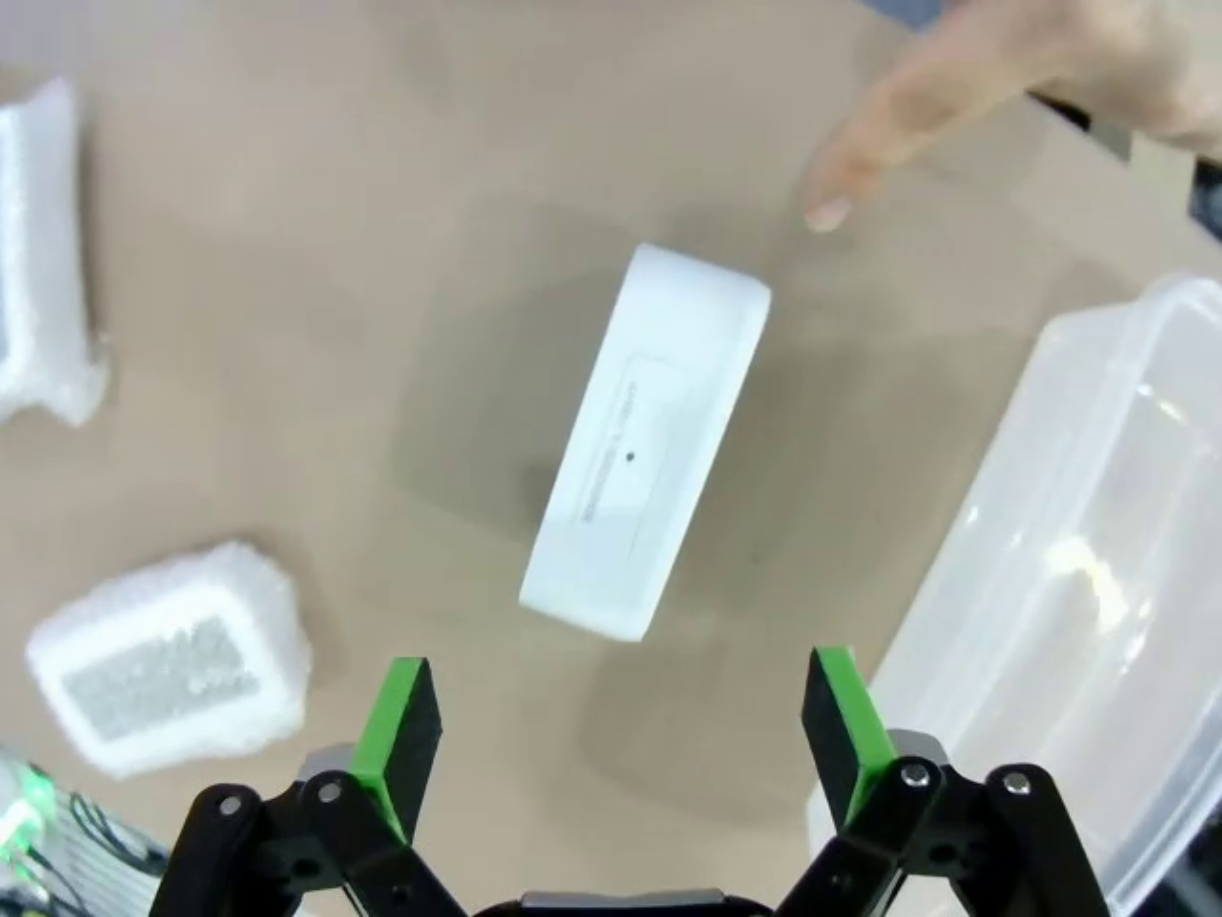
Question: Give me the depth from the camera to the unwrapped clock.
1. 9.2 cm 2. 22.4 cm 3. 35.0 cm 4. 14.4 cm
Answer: 2

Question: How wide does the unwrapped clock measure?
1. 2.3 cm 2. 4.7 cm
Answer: 2

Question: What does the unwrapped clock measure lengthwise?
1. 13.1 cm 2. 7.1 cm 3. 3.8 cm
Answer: 1

